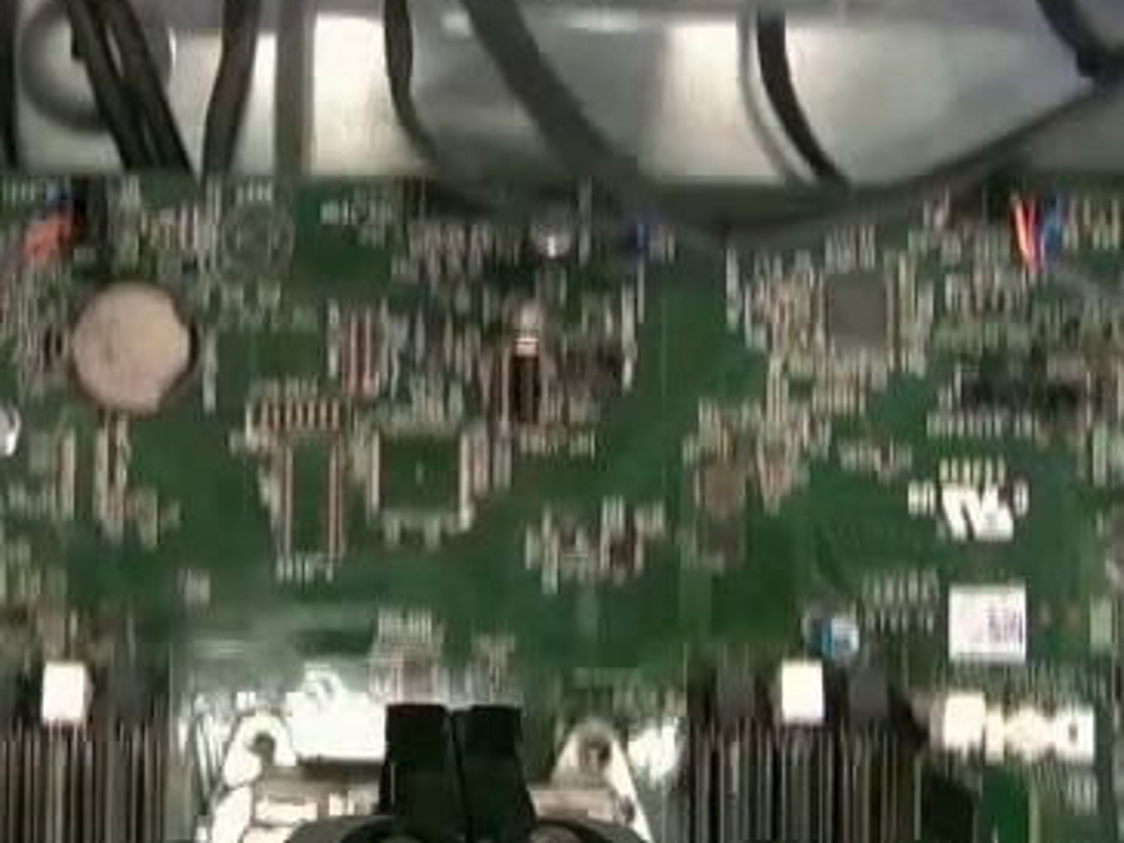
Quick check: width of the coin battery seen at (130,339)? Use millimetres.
21
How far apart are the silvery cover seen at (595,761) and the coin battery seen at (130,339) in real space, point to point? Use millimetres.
105
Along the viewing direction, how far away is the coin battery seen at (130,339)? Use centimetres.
20.3
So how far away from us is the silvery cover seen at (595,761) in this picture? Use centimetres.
20.3
